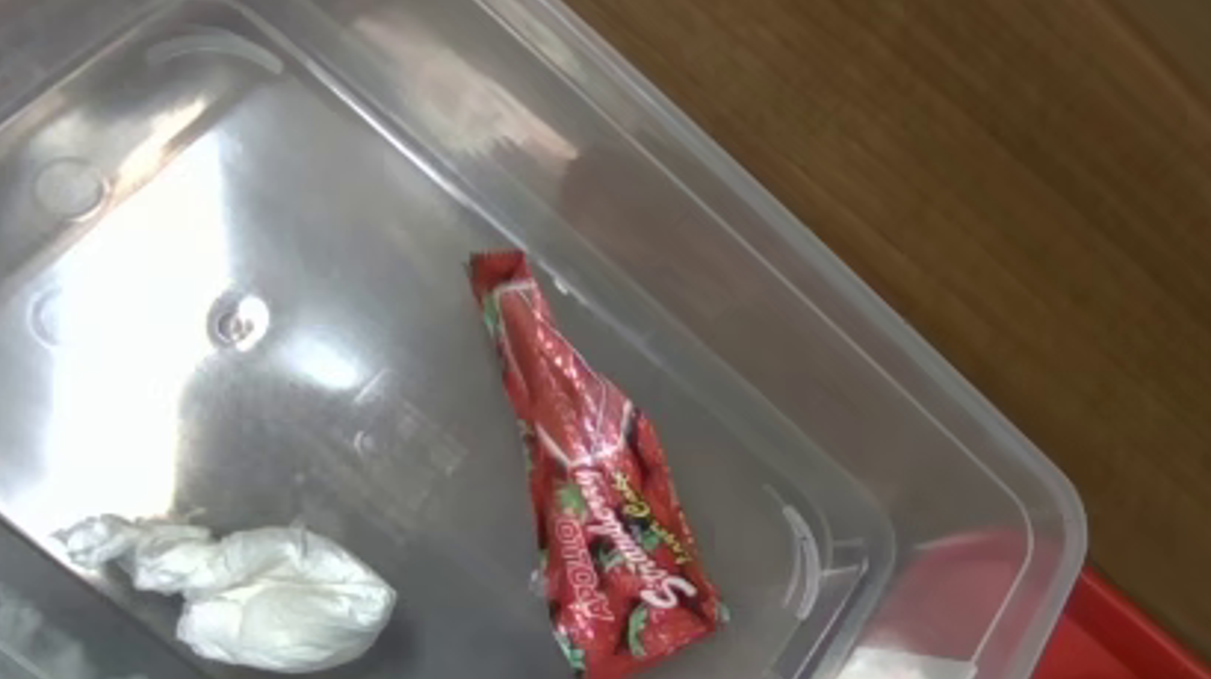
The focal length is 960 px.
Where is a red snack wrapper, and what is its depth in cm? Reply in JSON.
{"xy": [633, 597], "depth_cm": 29.6}
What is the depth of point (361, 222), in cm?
30.1
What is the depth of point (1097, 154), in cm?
41.1
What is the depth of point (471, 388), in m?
0.303
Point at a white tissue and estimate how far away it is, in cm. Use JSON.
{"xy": [285, 600], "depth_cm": 24.7}
